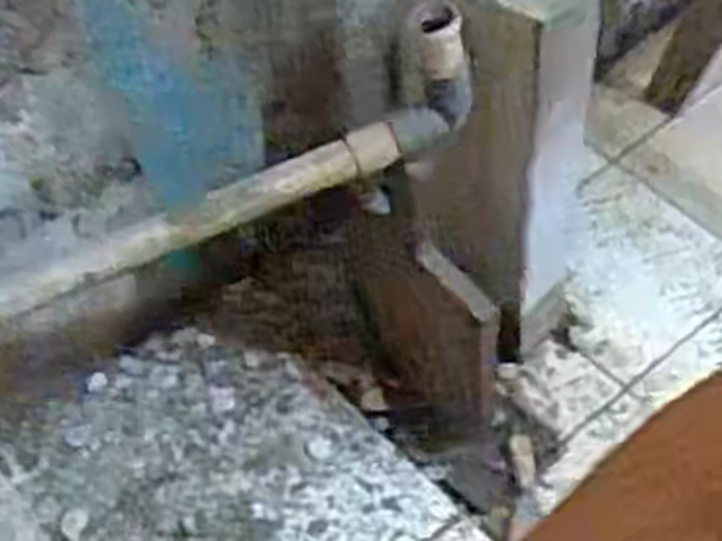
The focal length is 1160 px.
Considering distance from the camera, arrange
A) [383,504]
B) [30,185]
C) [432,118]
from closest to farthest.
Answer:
[432,118], [30,185], [383,504]

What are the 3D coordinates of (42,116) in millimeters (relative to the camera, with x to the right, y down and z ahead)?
(-349, -168, 1299)

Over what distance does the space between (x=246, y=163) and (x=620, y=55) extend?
0.71m

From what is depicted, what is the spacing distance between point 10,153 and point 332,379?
0.53 metres

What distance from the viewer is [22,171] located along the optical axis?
4.353ft

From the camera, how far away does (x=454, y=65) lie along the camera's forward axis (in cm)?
117.3

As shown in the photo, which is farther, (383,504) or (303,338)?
(303,338)

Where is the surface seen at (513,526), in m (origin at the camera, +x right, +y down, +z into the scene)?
(0.196, 0.330, 1.482)

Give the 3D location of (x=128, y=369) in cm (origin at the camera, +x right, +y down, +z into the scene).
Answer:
(-32.1, 13.7, 161.5)

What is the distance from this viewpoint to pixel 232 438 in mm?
1543

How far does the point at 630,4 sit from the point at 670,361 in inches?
24.22

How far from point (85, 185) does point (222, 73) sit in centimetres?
21.3

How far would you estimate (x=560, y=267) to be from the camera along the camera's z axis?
1743 mm

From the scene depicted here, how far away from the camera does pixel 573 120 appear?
72.91 inches

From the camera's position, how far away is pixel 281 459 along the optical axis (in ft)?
5.01

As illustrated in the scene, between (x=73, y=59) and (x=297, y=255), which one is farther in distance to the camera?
(x=297, y=255)

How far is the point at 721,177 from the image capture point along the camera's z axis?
186.2 centimetres

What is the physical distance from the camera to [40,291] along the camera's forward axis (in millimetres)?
1205

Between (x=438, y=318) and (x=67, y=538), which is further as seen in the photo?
(x=438, y=318)

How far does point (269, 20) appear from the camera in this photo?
1425 mm

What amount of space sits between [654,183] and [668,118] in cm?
16.2

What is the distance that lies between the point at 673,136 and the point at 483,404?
619mm

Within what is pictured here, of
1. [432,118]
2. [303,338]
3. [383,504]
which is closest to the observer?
[432,118]
